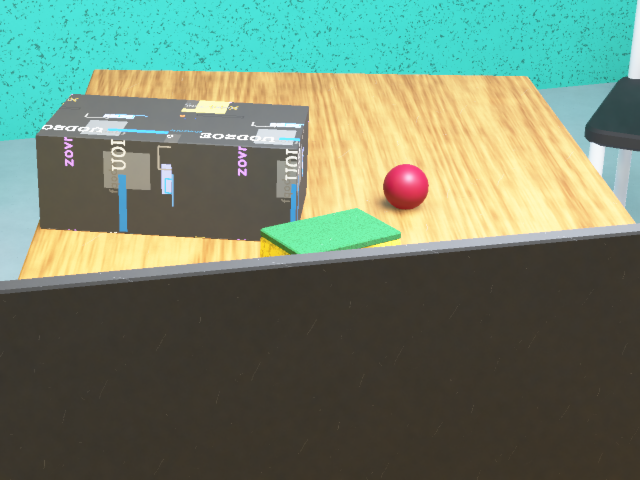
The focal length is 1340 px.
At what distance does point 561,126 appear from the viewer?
1.41 meters

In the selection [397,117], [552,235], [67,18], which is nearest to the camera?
[552,235]

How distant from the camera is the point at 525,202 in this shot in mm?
1196

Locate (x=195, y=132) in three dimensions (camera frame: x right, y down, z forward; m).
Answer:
(-0.101, -0.087, 1.089)

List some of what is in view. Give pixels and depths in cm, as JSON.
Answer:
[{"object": "box", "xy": [172, 167], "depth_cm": 107.3}]

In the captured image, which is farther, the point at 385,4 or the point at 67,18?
the point at 385,4

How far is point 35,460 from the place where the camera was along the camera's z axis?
507mm

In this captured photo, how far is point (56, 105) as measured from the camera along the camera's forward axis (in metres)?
3.71

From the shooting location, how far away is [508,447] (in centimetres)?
57.6

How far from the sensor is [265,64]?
391.7 cm

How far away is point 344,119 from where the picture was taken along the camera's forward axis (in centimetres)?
140.7

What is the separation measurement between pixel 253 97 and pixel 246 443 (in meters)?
0.97

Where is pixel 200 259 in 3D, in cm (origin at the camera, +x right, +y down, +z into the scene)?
(-9.4, 1.5, 105.5)

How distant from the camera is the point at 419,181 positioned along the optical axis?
45.24 inches

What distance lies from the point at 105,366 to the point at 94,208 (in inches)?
24.02

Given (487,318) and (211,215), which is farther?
(211,215)

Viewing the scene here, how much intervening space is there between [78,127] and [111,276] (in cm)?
63.2

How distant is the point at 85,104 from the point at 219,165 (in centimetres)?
15.6
